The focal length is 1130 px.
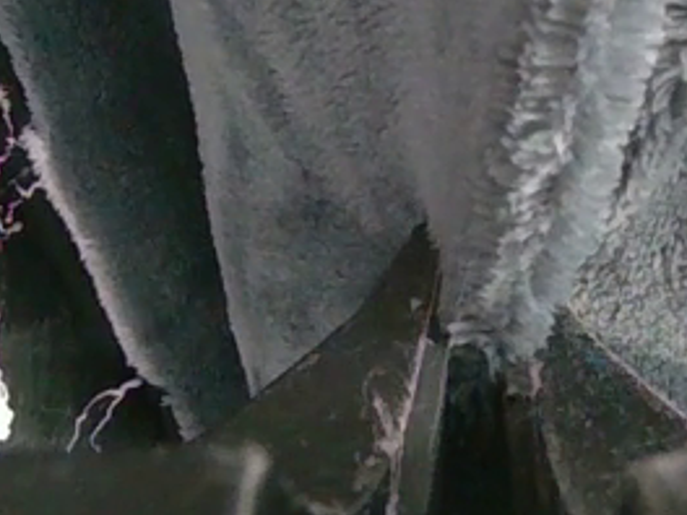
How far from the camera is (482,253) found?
0.101 meters

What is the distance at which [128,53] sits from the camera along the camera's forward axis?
17.9 centimetres

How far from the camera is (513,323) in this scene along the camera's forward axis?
0.104 m

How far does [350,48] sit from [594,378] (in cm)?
4.5

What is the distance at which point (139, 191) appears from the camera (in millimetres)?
190

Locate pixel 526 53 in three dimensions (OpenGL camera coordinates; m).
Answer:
(0.015, 0.017, -0.089)

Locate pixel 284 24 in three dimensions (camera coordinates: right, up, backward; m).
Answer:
(-0.006, 0.026, -0.127)

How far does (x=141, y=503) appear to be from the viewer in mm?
35

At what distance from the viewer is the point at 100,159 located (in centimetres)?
18.8

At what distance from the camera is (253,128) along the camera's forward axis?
0.458 ft

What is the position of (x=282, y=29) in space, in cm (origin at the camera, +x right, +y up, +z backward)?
(-0.7, 2.6, -12.7)

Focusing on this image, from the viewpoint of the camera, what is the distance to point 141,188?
7.46 inches

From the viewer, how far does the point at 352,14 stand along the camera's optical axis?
11.7 cm
